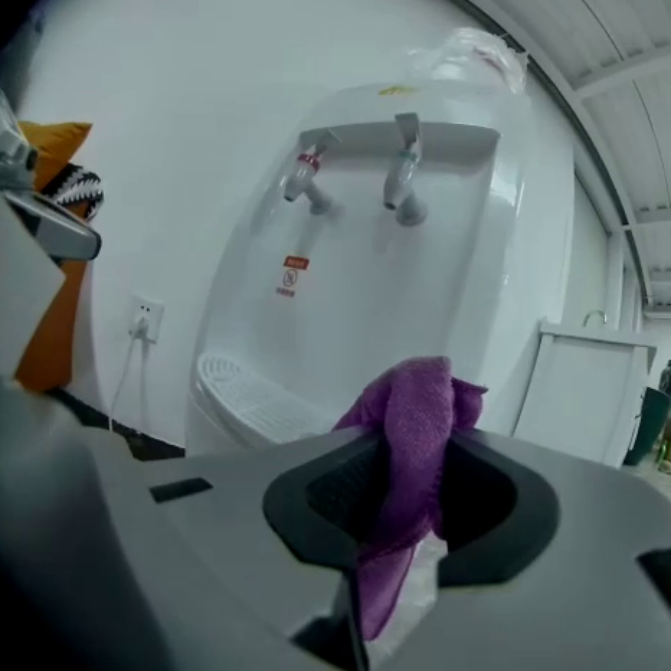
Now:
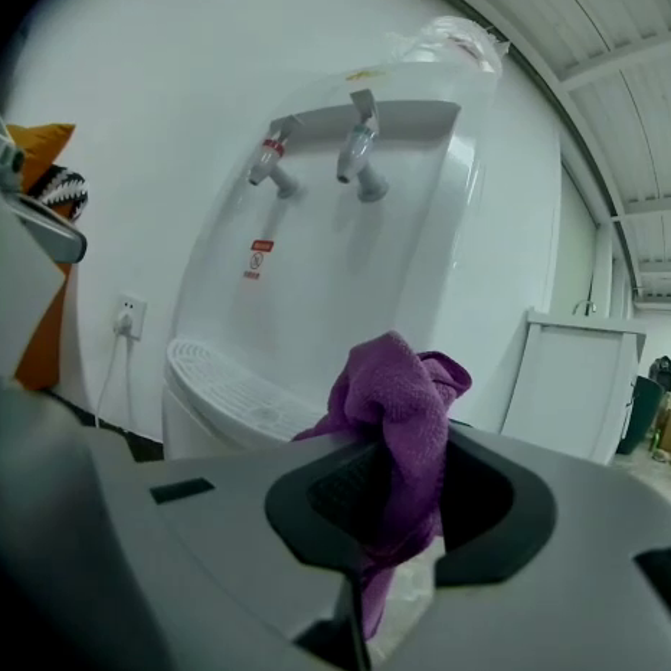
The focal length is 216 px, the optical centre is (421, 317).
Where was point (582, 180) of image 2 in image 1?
[594, 189]
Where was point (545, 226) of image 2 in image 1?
[558, 236]
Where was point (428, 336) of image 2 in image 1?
[479, 363]
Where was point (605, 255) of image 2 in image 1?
[616, 264]
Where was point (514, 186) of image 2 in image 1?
[529, 196]
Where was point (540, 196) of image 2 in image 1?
[554, 206]
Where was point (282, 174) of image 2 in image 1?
[316, 190]
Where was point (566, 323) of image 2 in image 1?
[578, 334]
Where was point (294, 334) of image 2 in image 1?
[334, 356]
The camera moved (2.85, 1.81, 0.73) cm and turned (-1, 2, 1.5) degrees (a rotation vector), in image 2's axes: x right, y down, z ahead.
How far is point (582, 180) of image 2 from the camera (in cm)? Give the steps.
In image 1: (594, 189)
Lens distortion: too large to triangulate
Depth by eye ≈ 189.1 cm
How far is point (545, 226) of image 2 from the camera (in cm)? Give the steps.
In image 1: (558, 236)
Lens distortion: too large to triangulate
Depth by eye ≈ 111.9 cm
